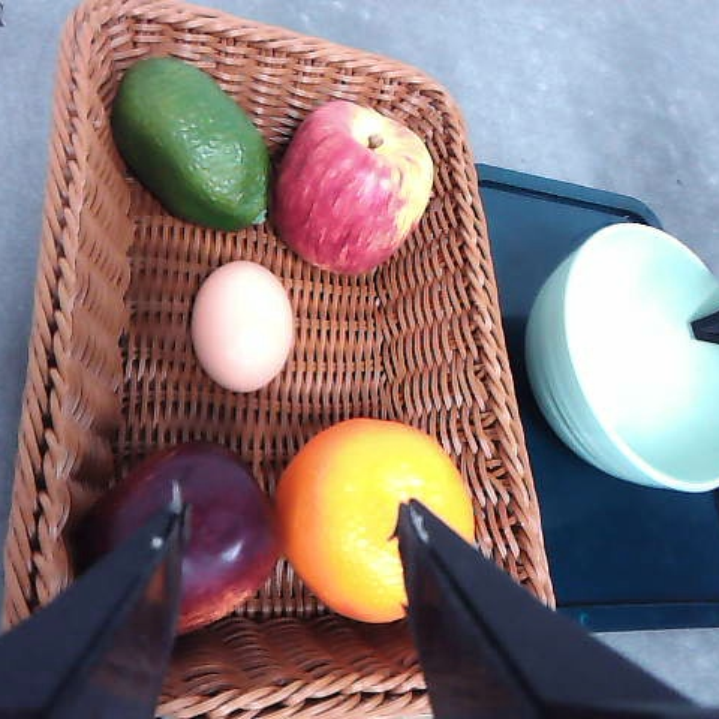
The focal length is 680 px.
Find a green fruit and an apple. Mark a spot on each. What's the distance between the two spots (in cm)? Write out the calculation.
Green fruit: pixel (186, 141), depth ~ 29.0 cm
Apple: pixel (352, 186), depth ~ 29.1 cm
Gap in the image plane ~ 7.3 cm
Depth gap = 29.1 - 29.0 = 0.1 cm
Straight-line distance = sqrt(gap in the image plane**2 + depth gap**2) = sqrt(7.3**2 + 0.1**2) = 7.3 cm
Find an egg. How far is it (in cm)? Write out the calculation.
Location: (243, 321)
Edge pixels: (242, 261), (242, 391)
Apparent span = 391 - 261 = 130 px
Physical span ~ 5.7 cm
Depth = focal length * physical span / apparent span = 680 * 5.7 / 130 = 29.8 cm
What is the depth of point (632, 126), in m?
0.514
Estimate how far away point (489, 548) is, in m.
0.280
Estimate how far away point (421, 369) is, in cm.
32.5
